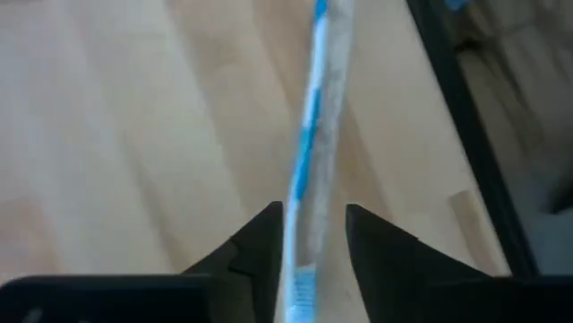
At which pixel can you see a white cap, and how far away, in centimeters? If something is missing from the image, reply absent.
absent

Straight-line distance, the spot at pixel (319,229) to the spot at pixel (330,292)? [centimeters] Just the number.
4.9

Tell me the distance from the viewpoint to the wrapped toothbrush. [centimeters] Just the number. If something is missing from the image, reply absent.
20.5

